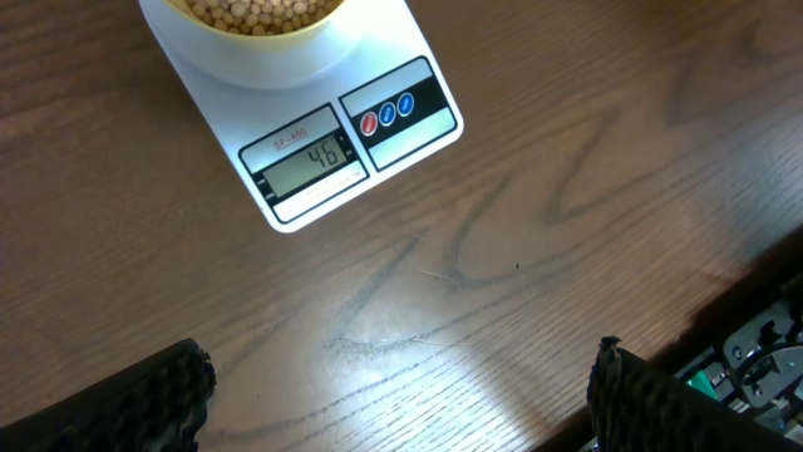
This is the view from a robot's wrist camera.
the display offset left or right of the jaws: Left: 2.2 inches.
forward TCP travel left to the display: 7.6 inches.
